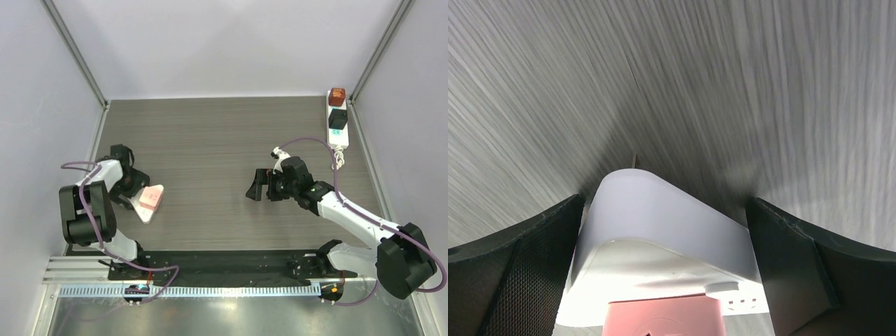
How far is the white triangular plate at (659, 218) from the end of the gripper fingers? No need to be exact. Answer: The distance from the fingertips to the white triangular plate at (659, 218) is 4 centimeters.
